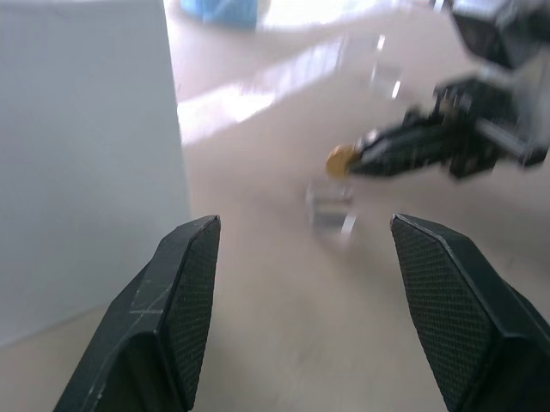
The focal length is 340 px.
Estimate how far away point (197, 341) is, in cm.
7.3
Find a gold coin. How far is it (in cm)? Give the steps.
Position in the image: (340, 158)
Edges: (330, 175), (351, 145)
Size in the image = √((351 − 330)² + (175 − 145)²) = 37 px
Physical size ≈ 2.4 cm
Distance from the camera = focal length × physical size / size in the image = 340 × 2.4 / 37 = 22.1 cm
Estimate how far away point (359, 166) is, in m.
0.224
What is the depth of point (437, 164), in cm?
22.1
